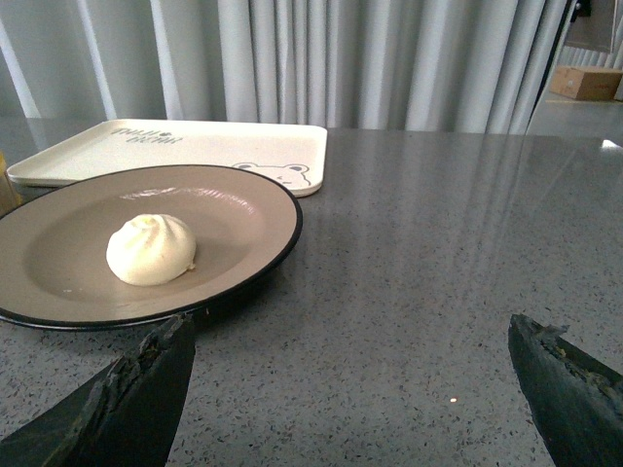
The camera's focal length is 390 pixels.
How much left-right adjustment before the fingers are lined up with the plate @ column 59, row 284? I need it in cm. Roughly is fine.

18 cm to the left.

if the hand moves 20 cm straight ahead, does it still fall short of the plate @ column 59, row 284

No.

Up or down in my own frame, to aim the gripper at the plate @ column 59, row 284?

Down.

